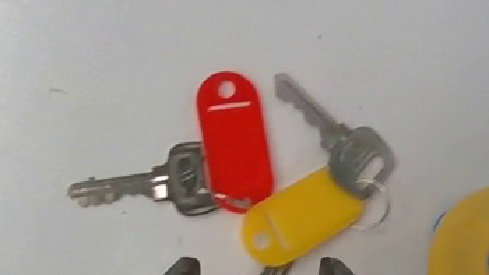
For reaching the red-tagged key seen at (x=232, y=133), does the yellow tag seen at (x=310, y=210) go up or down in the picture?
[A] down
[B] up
B
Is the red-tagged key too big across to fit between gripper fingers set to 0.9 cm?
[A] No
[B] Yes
B
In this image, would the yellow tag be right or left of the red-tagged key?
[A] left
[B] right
B
